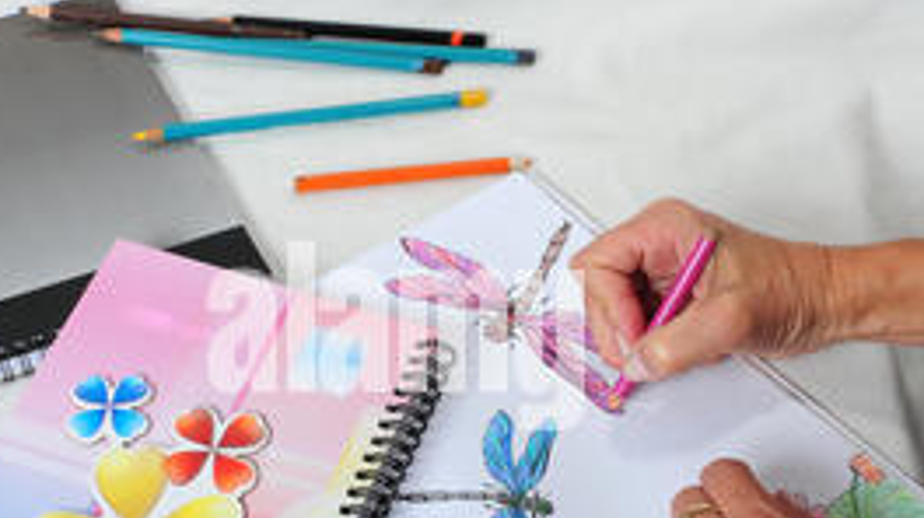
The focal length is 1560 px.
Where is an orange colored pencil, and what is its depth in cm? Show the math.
Position in the image: (411, 173)
Edge pixels: (295, 183), (530, 162)
Size in pixels = √((530 - 295)² + (183 - 162)²) = 236 px
Actual size ≈ 11.5 cm
Distance = focal length · actual size / size in pixels = 1560 · 11.5 / 236 = 76.0 cm
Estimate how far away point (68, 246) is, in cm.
72.2
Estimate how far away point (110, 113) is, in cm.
77.4
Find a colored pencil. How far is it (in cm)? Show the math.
Position in the image: (309, 117)
Edge pixels: (134, 138), (484, 96)
Size in pixels = √((484 - 134)² + (138 - 96)²) = 353 px
Actual size ≈ 17.4 cm
Distance = focal length · actual size / size in pixels = 1560 · 17.4 / 353 = 76.9 cm
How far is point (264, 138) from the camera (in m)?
0.781
